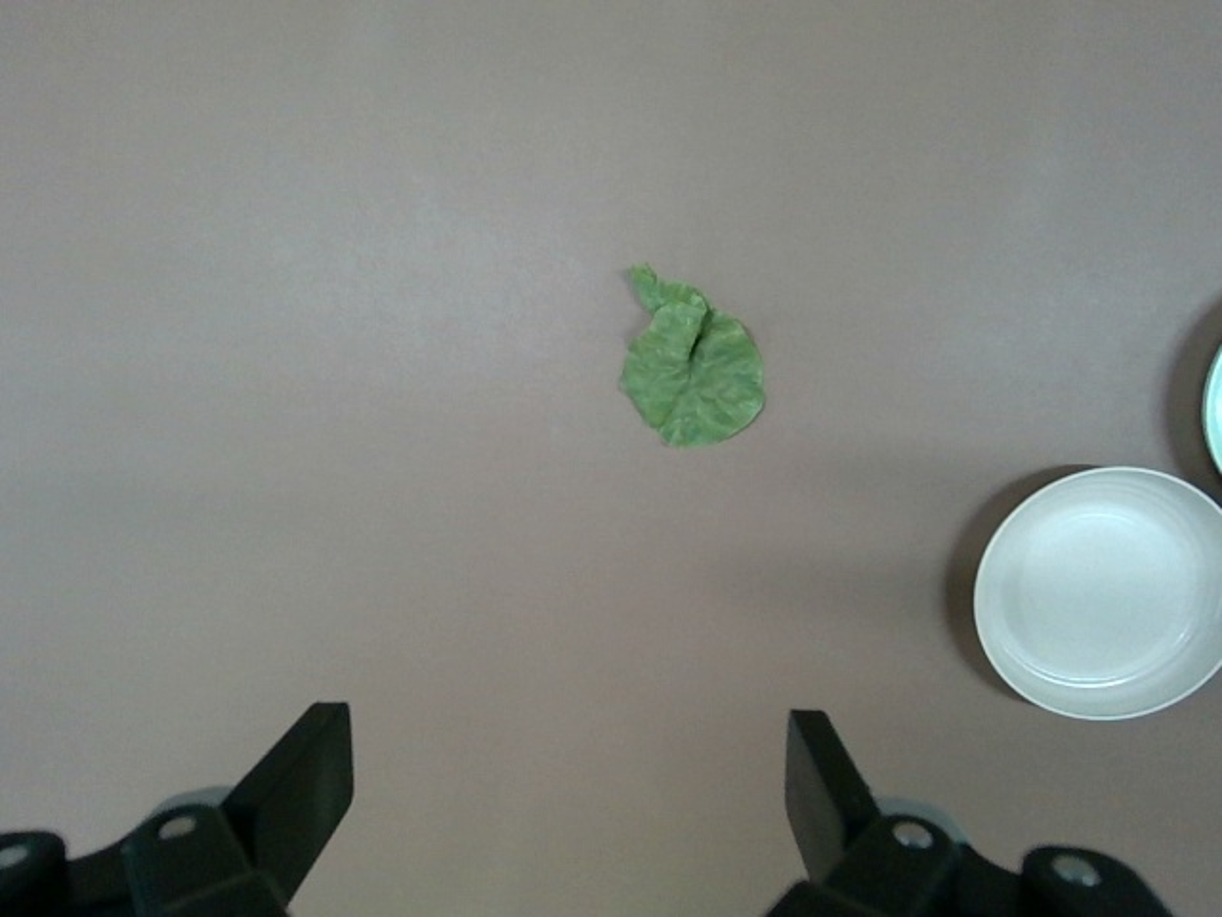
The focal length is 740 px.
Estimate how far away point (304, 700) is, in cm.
65.0
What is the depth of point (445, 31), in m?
0.563
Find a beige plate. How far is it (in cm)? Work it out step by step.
Pixel: (1102, 595)
Opposite edges: (1096, 469), (1096, 719)
Apparent size = 719 − 469 = 250 px
Actual size ≈ 19.7 cm
Depth = focal length × actual size ÷ apparent size = 740 × 19.7 ÷ 250 = 58.3 cm
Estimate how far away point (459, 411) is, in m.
0.603
